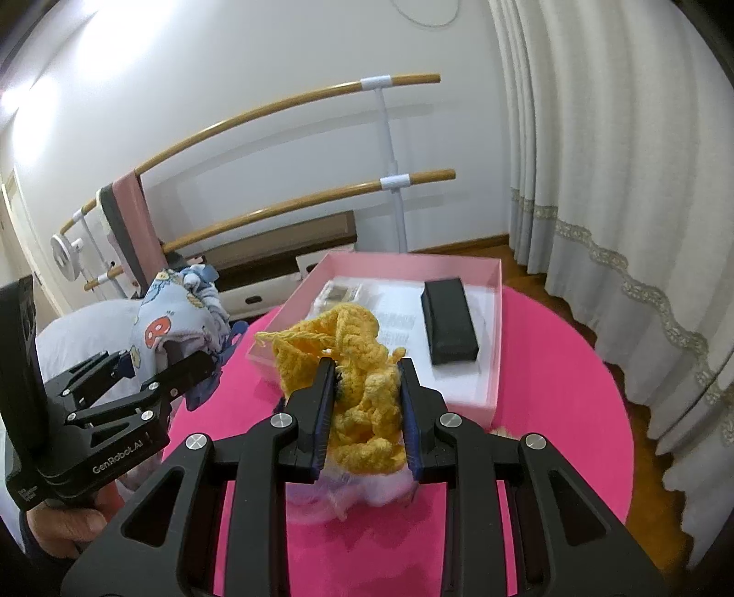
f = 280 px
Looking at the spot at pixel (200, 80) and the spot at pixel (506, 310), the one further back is the spot at pixel (200, 80).
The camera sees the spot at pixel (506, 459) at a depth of 0.064 m.
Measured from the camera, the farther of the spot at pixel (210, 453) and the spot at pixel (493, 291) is the spot at pixel (493, 291).
